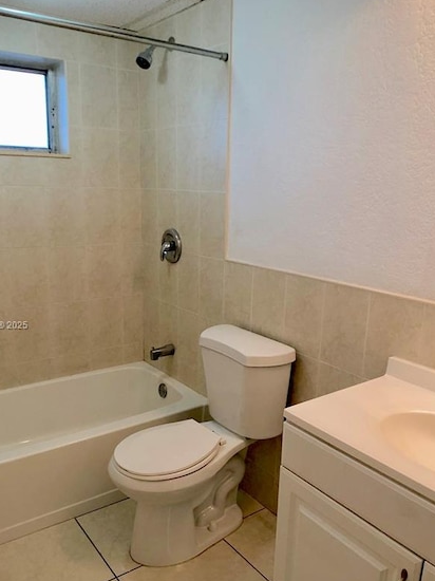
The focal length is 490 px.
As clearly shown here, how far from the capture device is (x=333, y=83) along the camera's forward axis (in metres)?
1.66

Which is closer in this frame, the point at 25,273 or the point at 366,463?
the point at 366,463

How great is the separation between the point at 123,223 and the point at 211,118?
86 cm

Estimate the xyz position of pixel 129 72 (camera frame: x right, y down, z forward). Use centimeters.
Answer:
(-46, -114, 267)

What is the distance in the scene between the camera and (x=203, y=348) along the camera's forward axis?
203cm

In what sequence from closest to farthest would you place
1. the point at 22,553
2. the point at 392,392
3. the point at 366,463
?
the point at 366,463 < the point at 392,392 < the point at 22,553

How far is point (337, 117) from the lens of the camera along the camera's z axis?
65.2 inches

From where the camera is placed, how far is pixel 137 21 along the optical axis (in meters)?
2.52

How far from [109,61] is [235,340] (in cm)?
164

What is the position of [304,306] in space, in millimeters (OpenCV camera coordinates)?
(327, 64, 1827)

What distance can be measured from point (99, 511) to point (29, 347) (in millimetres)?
961

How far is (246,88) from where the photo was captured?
2.02 m

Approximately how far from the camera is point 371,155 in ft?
5.11

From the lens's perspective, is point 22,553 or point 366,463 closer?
point 366,463

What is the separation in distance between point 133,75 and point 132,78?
2 centimetres

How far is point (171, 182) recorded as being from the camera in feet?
8.30

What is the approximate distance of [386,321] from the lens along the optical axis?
1539 mm

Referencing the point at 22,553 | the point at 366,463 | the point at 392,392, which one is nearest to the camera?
the point at 366,463

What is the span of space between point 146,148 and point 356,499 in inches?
84.9

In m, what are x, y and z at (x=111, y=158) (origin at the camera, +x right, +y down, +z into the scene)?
(-0.57, -0.70, 2.71)

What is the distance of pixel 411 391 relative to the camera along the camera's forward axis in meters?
1.41

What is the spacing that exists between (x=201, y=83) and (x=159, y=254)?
2.85ft

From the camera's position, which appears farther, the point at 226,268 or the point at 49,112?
the point at 49,112
